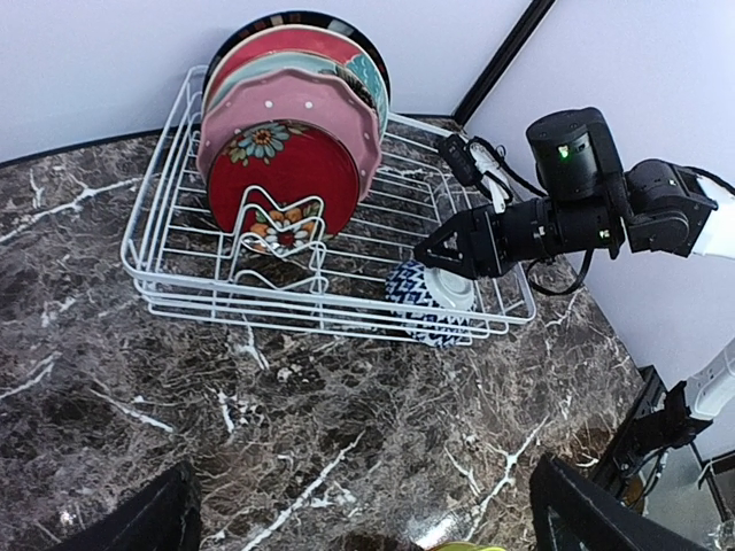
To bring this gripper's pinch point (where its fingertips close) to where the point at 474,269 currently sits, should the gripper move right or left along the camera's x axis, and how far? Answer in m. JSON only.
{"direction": "right", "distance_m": 0.108}

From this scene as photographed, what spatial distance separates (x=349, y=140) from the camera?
1.348 ft

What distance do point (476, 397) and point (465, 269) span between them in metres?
0.18

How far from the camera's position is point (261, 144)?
0.36m

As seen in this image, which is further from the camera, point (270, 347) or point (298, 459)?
point (270, 347)

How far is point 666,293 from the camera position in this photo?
613 millimetres

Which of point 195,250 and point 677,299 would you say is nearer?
point 195,250

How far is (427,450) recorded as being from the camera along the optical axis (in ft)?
1.28

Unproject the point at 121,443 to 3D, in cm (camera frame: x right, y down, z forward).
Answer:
(-20.5, 14.4, 27.9)

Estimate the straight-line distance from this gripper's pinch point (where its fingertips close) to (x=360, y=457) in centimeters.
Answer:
29.4

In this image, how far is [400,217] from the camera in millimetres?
569

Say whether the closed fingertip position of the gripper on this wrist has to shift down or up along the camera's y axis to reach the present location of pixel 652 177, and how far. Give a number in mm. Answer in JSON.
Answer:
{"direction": "up", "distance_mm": 140}

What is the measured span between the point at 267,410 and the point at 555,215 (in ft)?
1.05

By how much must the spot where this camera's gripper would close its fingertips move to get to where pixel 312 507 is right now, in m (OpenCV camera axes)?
(-0.043, 0.156, 0.222)

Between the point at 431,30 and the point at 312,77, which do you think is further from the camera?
the point at 431,30

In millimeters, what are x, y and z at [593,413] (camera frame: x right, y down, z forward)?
(368, 213, 515)

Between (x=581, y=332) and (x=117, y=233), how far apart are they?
711 mm

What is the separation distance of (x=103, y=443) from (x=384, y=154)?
22.62 inches

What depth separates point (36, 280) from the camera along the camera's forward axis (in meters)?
0.31

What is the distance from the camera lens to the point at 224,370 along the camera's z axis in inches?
14.01

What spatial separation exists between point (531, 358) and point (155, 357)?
48.2 cm

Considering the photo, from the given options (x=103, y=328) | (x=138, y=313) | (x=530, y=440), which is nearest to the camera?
(x=103, y=328)

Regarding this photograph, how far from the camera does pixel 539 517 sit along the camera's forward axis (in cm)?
8.3

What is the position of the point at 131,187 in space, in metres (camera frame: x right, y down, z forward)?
(-0.275, -0.109, 0.417)

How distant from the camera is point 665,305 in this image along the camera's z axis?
619 mm

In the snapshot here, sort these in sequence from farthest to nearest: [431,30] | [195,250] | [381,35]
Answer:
1. [431,30]
2. [381,35]
3. [195,250]

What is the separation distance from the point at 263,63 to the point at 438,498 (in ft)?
1.56
